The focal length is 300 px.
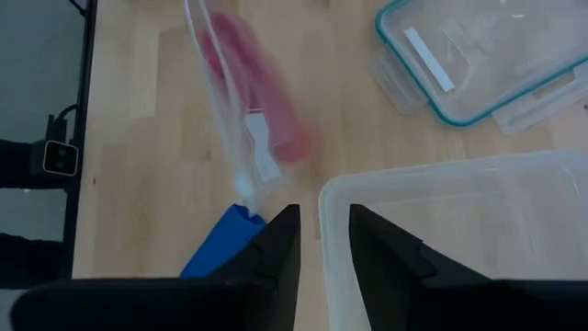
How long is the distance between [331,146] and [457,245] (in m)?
0.173

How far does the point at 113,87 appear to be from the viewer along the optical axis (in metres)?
0.445

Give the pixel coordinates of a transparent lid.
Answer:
(478,55)

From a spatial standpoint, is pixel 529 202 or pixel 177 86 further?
pixel 177 86

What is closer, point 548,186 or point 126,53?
point 548,186

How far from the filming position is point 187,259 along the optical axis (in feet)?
1.202

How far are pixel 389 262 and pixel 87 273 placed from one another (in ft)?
1.486

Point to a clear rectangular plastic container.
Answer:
(459, 239)

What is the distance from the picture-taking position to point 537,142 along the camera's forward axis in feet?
1.027

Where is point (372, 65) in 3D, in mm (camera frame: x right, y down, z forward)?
(94, -125, 367)

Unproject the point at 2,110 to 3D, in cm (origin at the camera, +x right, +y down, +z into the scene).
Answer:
(-149.3, -28.5, 150.0)

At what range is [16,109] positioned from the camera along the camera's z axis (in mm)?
1483

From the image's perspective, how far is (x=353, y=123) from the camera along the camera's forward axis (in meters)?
0.358

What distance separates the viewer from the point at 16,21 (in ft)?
5.279

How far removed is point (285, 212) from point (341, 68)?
31.6cm

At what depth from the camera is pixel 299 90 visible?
0.381 m

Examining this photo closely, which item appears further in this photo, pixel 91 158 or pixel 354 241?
pixel 91 158

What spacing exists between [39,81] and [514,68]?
196.0 centimetres

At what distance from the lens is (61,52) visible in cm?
150.3
